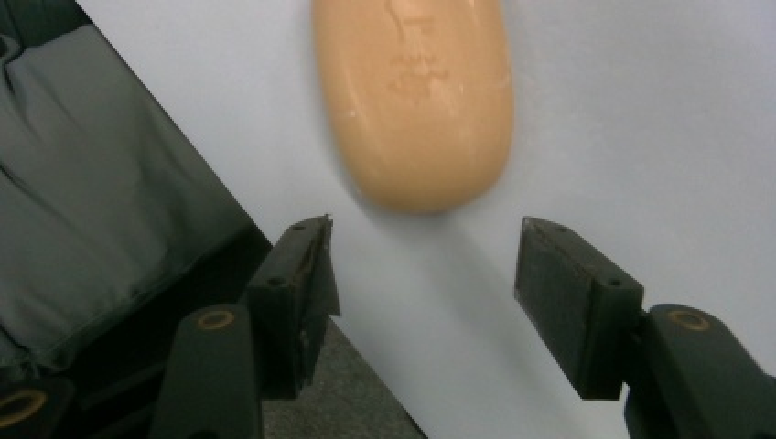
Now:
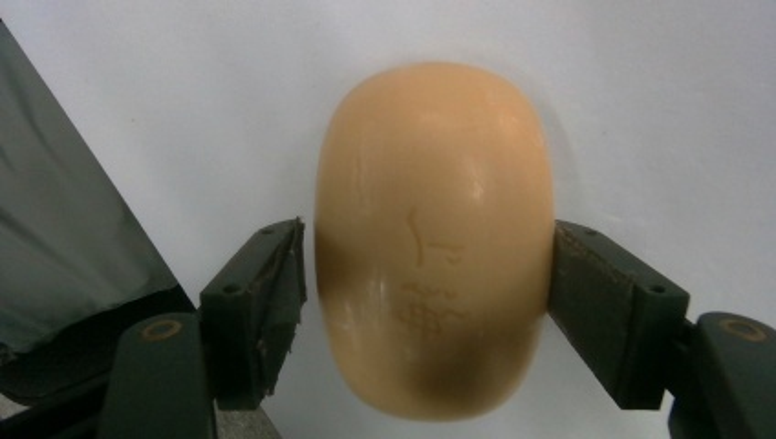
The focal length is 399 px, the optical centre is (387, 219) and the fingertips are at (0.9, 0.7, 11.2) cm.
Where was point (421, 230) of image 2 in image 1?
[397, 12]
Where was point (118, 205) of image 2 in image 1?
[135, 163]
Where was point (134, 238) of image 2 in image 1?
[152, 201]
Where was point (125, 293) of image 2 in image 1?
[144, 271]
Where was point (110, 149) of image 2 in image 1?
[141, 53]
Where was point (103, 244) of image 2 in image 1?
[123, 211]
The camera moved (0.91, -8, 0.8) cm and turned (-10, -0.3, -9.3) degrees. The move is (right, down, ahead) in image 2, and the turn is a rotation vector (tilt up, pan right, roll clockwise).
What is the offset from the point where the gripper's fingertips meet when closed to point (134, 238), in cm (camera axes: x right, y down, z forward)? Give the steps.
Match in image 1: (152, 201)
Lens distortion: small
Corrected for the turn = (152, 201) rotated by (10, 0.3, 9.3) degrees = (159, 91)
Parallax in y = 91 - 238 = -147 px
Pixels from centre = 91 - 219 = -128 px
Depth = (focal length * move down - pixels from centre * move ahead) / parallax = (399 * (-8) - (-128) * 0.8) / (-147) = (-3192 - (-102.4)) / (-147) = -3089.6 / (-147) = 21.0 cm
Right of the camera = (x - centre x) * depth / focal length = (134 - 387) * 21.0 / 399 = -13.3 cm
Down from the camera = (y - centre y) * depth / focal length = (238 - 219) * 21.0 / 399 = 1.0 cm
Offset = (right, down, depth) - fingertips = (-13.3, 1.0, 21.0) - (0.9, 0.7, 11.2) = (-14.2, 0.3, 9.8) cm
Is that point where the fingertips would close? no
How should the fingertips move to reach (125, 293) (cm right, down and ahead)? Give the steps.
Match in image 1: (144, 271)
Lens distortion: small
Corrected for the turn = (144, 271) rotated by (10, 0.3, 9.3) degrees = (147, 162)
Parallax in y = 162 - 293 = -131 px
Pixels from centre = 162 - 219 = -57 px
Depth = (focal length * move down - pixels from centre * move ahead) / parallax = (399 * (-8) - (-57) * 0.8) / (-131) = (-3192 - (-45.6)) / (-131) = -3146.4 / (-131) = 24.0 cm
Right of the camera = (x - centre x) * depth / focal length = (125 - 387) * 24.0 / 399 = -15.8 cm
Down from the camera = (y - centre y) * depth / focal length = (293 - 219) * 24.0 / 399 = 4.5 cm
Offset = (right, down, depth) - fingertips = (-15.8, 4.5, 24.0) - (0.9, 0.7, 11.2) = (-16.7, 3.8, 12.8) cm
Is that point where the fingertips would close? no
